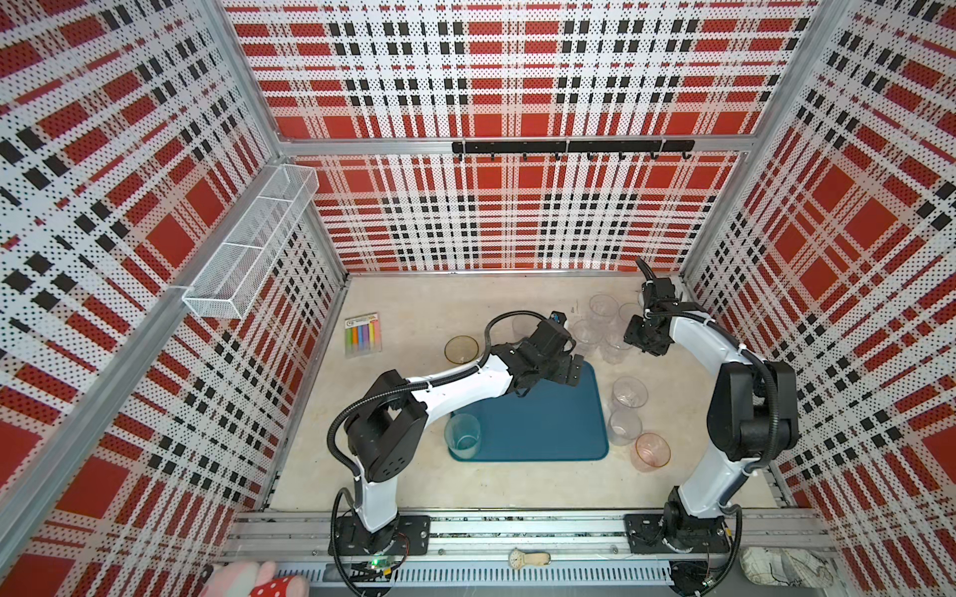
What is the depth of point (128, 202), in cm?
56.1
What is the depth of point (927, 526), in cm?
57.5
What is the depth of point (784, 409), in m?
0.493
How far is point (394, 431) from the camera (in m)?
0.467
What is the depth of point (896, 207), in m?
0.614
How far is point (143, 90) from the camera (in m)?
0.584
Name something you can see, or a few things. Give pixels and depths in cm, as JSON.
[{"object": "crumpled white cloth", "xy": [767, 567], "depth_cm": 68.3}, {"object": "clear glass", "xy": [602, 306], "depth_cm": 110.8}, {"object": "black hook rail", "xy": [464, 150], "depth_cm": 90.0}, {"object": "beige small figure", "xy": [518, 558], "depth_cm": 70.8}, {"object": "white wire mesh basket", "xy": [226, 285], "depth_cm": 69.3}]
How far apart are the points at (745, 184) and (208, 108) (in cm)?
125.7
